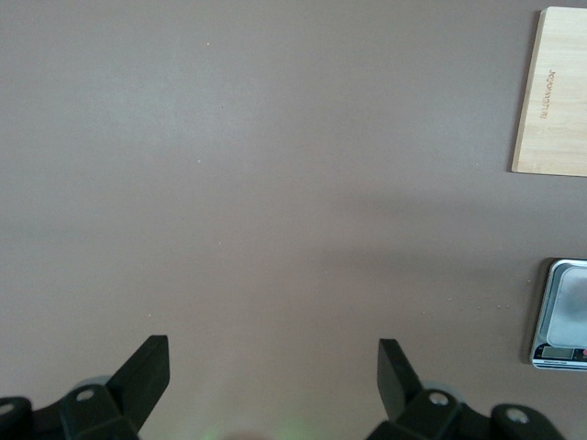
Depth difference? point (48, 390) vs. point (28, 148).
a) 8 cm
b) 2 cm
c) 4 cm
a)
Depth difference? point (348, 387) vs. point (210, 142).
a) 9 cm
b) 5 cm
a)
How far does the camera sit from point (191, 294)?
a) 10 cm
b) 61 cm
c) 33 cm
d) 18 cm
b)
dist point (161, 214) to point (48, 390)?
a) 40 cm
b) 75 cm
a)
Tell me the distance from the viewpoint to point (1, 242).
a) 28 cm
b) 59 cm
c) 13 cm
b)
